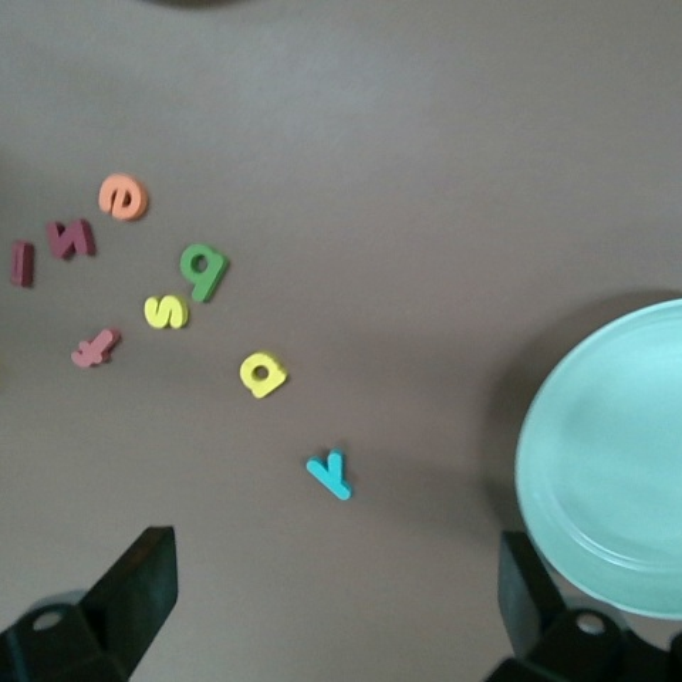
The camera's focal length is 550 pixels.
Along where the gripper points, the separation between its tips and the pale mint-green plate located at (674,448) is 164 mm.
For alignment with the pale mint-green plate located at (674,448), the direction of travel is right.
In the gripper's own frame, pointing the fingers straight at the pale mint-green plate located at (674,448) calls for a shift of 192 mm right and 23 mm down.
